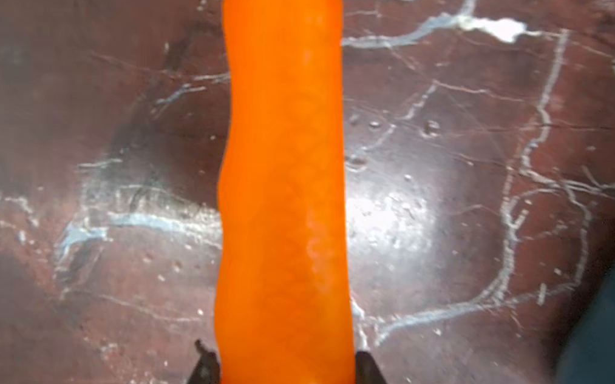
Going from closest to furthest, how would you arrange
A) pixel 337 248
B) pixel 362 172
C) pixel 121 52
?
pixel 337 248 < pixel 121 52 < pixel 362 172

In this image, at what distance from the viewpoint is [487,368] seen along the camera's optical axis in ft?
0.587

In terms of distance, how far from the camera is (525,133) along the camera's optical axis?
0.134 meters

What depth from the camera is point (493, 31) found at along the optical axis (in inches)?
4.59

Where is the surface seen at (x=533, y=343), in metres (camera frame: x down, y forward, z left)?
(0.055, 0.177, -0.090)

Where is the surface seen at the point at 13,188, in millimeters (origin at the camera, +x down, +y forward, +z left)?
(-1, 112, 83)

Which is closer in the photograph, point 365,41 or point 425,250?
point 365,41

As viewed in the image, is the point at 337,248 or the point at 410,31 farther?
the point at 410,31

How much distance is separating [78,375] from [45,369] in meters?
0.011

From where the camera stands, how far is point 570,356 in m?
0.164

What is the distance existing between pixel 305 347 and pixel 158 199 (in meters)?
0.066

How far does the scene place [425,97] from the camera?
12.2cm

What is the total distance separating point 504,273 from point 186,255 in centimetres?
11.3

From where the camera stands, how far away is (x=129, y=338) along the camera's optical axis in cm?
14.2

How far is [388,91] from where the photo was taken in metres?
0.119

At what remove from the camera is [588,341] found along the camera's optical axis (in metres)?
0.157

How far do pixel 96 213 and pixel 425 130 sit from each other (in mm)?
102

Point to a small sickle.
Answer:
(283, 58)
